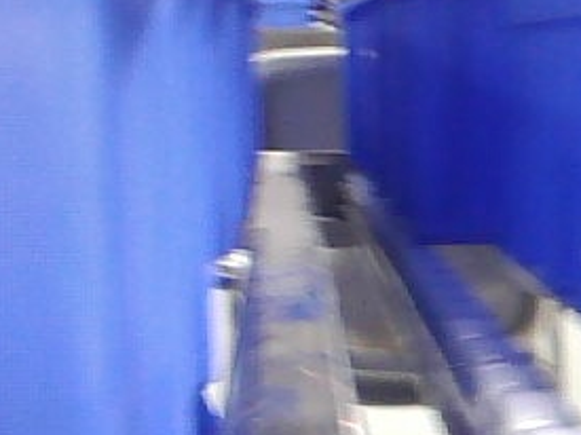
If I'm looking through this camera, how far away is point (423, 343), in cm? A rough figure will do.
It's 46 centimetres away.
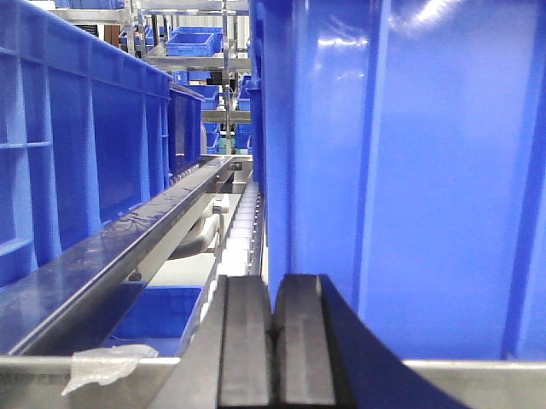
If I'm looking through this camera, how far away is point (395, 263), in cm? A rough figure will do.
It's 19 centimetres away.
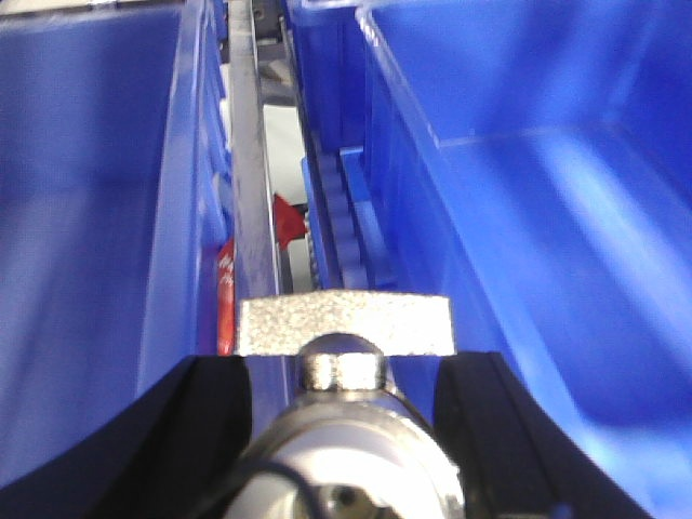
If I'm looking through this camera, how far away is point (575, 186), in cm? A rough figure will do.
It's 53 centimetres away.
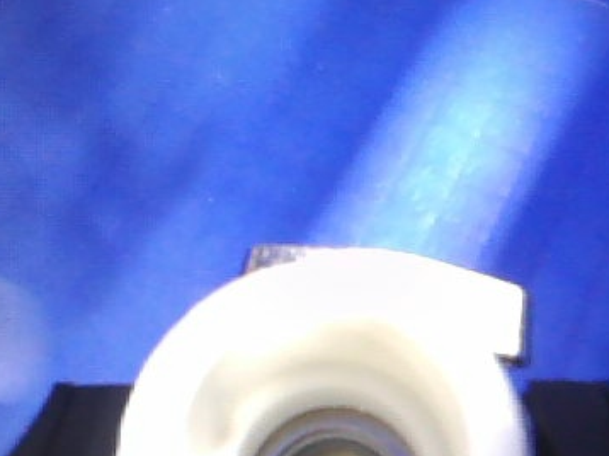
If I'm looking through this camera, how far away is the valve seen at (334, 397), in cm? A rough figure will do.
It's 11 centimetres away.
